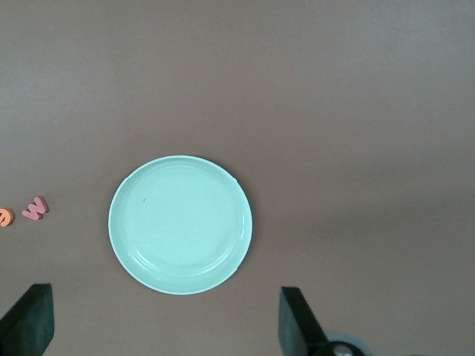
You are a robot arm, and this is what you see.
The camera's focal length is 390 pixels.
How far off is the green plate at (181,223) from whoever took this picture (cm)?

55

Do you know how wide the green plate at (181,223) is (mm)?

200

